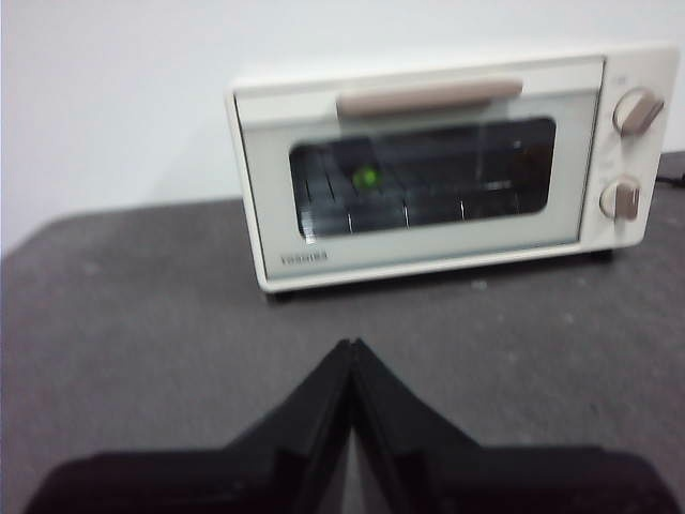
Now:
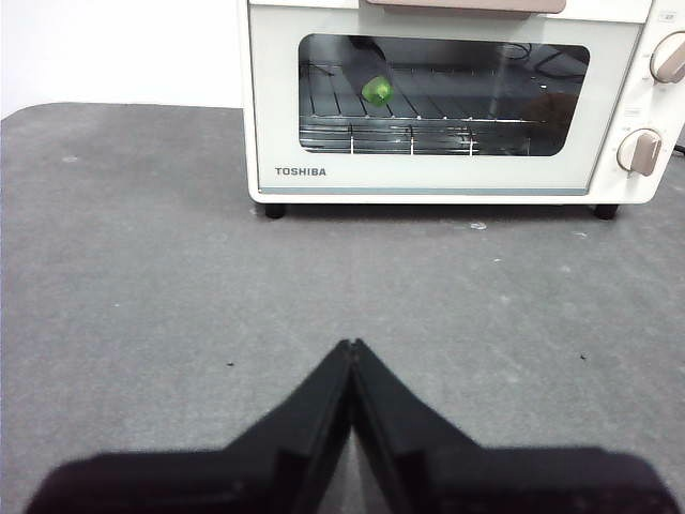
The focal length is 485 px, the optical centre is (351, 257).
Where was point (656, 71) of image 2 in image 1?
[621, 126]
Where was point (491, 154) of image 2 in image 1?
[483, 216]
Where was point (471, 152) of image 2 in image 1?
[463, 217]
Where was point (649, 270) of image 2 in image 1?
[650, 310]
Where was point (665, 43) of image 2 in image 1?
[623, 101]
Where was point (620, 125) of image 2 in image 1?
[597, 177]
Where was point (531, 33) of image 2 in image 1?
[497, 114]
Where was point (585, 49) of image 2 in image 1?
[550, 120]
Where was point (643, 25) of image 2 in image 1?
[599, 89]
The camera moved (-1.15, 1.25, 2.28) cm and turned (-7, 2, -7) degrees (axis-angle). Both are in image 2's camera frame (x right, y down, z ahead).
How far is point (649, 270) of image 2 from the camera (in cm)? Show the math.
Match in image 1: (650, 310)
Lens distortion: small
With the camera's turn undone = (650, 310) rotated by (7, -2, 7) degrees = (619, 284)
Parallax in x = 619 − 649 = -30 px
Pixels from centre = 619 − 351 = 268 px
Depth = (focal length × move right − pixels from centre × move ahead) ÷ parallax = (485 × (-1.15) − 268 × 2.28) ÷ (-30) = (-557.75 − 611.04) ÷ (-30) = -1168.79 ÷ (-30) = 39.0 cm
